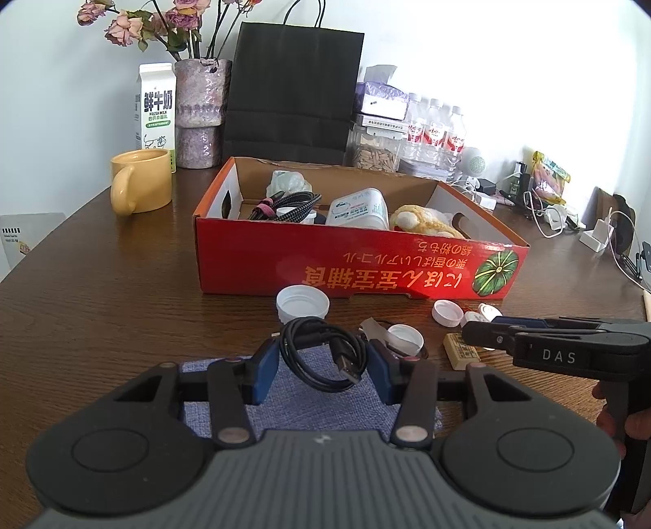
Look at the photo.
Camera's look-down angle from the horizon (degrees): 31
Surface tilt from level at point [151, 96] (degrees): 88
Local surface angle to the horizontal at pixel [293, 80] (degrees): 85
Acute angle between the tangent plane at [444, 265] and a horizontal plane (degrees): 87
